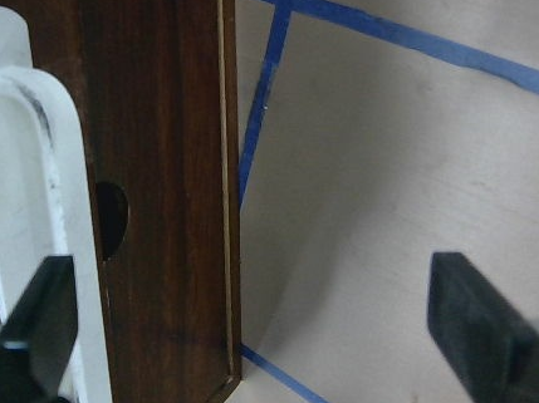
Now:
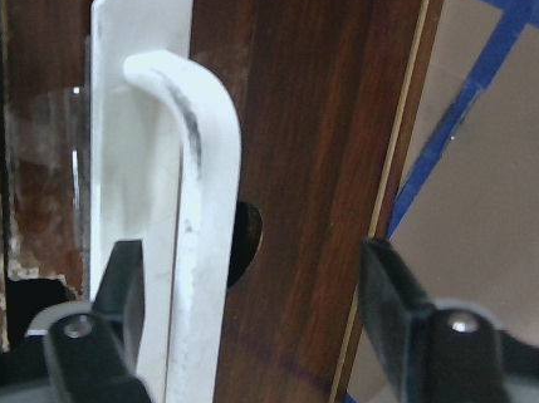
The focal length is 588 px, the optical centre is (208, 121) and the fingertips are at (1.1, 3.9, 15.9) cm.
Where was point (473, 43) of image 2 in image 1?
[261, 32]
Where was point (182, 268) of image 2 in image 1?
[55, 220]
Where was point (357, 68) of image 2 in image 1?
[176, 65]
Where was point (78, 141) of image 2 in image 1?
out of view
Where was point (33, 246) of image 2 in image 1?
out of view
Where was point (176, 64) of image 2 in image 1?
[22, 72]
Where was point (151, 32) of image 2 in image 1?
[0, 53]
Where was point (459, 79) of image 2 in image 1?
[259, 62]
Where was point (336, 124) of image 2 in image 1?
[170, 112]
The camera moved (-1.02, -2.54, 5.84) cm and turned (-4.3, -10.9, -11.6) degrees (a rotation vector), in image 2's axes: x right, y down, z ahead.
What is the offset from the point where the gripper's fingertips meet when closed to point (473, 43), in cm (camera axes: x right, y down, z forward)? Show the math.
Same point in image 1: (261, 32)
Lens distortion: small
With the camera's turn undone = (261, 32) rotated by (4.3, 10.9, 11.6) degrees = (401, 7)
Parallax in x = 401 − 473 = -72 px
Pixels from centre = 401 − 208 = 193 px
Depth = (focal length × move right − pixels from centre × move ahead) / parallax = (588 × (-1.02) − 193 × 5.84) / (-72) = (-599.76 − 1127.12) / (-72) = -1726.88 / (-72) = 24.0 cm
Right of the camera = (x − centre x) × depth / focal length = (473 − 208) × 24.0 / 588 = 10.8 cm
Down from the camera = (y − centre y) × depth / focal length = (43 − 121) × 24.0 / 588 = -3.2 cm
From the fingertips = (right, down, depth) − fingertips = (10.8, -3.2, 24.0) − (1.1, 3.9, 15.9) = (9.7, -7.1, 8.1) cm
Is that point where the fingertips would close? no
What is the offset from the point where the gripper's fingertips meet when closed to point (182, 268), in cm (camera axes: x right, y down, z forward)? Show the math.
Same point in image 1: (55, 220)
Lens distortion: small
With the camera's turn undone = (55, 220) rotated by (4.3, 10.9, 11.6) degrees = (159, 152)
Parallax in y = 152 − 268 = -116 px
Pixels from centre = 152 − 121 = 31 px
Depth = (focal length × move down − pixels from centre × move ahead) / parallax = (588 × (-2.54) − 31 × 5.84) / (-116) = (-1493.52 − 181.04) / (-116) = -1674.56 / (-116) = 14.4 cm
Right of the camera = (x − centre x) × depth / focal length = (182 − 208) × 14.4 / 588 = -0.6 cm
Down from the camera = (y − centre y) × depth / focal length = (268 − 121) × 14.4 / 588 = 3.6 cm
From the fingertips = (right, down, depth) − fingertips = (-0.6, 3.6, 14.4) − (1.1, 3.9, 15.9) = (-1.7, -0.3, -1.5) cm
Is that point where the fingertips would close? yes
